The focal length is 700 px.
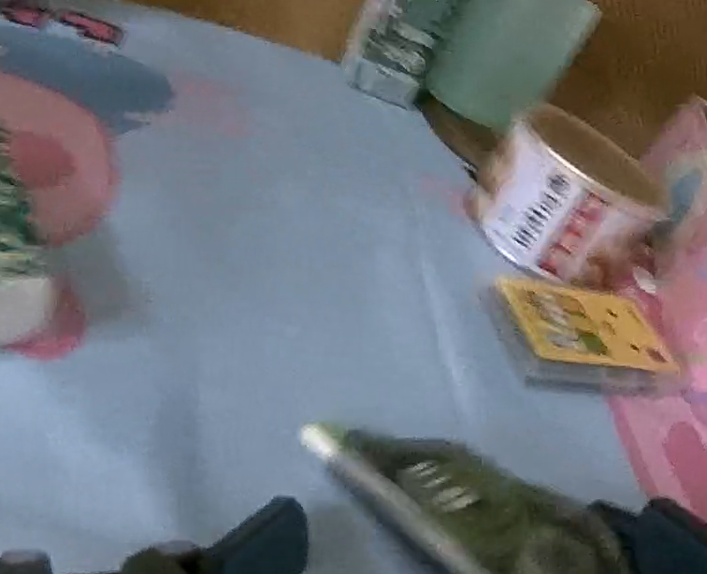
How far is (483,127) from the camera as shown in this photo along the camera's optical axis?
0.420m

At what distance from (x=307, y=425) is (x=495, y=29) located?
0.982 ft

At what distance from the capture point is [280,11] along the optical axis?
43.5 cm

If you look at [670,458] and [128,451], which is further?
[670,458]

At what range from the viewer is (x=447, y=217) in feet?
1.018

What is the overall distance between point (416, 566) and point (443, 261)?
14.2 cm

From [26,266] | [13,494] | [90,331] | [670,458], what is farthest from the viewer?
[670,458]

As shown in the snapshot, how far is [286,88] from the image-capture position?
13.69 inches

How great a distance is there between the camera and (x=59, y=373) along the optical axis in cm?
16.4

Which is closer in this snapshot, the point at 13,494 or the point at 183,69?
the point at 13,494

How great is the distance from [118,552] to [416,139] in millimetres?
279

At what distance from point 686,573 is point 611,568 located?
0.052 m

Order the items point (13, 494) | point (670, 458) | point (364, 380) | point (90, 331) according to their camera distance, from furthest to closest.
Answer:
1. point (670, 458)
2. point (364, 380)
3. point (90, 331)
4. point (13, 494)

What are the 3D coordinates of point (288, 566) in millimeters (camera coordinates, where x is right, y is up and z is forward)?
(-15, -56, 133)

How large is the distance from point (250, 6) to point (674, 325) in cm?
32.5

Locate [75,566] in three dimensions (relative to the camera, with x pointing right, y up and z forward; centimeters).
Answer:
(-6.0, -5.6, 12.9)

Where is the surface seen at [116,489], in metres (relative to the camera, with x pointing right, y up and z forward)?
(-0.055, -0.044, 0.147)

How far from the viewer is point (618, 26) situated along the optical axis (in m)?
0.453

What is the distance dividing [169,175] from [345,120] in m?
0.128

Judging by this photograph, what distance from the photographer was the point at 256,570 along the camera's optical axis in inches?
4.70

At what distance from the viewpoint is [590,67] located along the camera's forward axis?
0.472 metres

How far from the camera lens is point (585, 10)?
1.275 feet

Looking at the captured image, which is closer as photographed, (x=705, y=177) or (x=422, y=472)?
(x=422, y=472)
